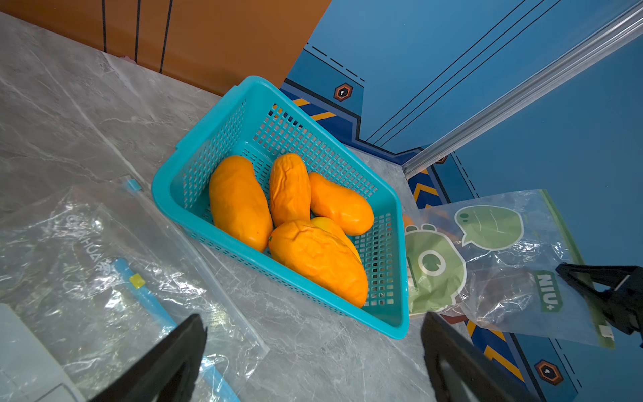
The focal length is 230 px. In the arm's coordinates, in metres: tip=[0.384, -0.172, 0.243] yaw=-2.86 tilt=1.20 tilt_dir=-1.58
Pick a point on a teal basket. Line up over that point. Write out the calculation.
Teal basket: pixel (255, 126)
Going straight down, the gripper lands at: (188, 354)
Offset right in the image: about 0.004 m
Offset up in the image: about 0.311 m
Image right, in the arm's axes = (cos(yaw), sin(yaw)) = (cos(-2.86), sin(-2.86)) = (-0.961, -0.278)
Image up, in the arm's axes = (-sin(yaw), cos(yaw)) = (0.278, -0.961)
Move = offset right * image right + offset up * image up = 0.004 * (-0.961, -0.278) + 0.311 * (0.278, -0.961) = (0.083, -0.300) m
Target = tip + move = (0.384, -0.172) + (0.083, -0.300) = (0.467, -0.472) m
Distance to move = sqrt(0.083^2 + (-0.300)^2) = 0.311 m
Lined up before the move (within 0.02 m)? 0.311 >= 0.02, so no
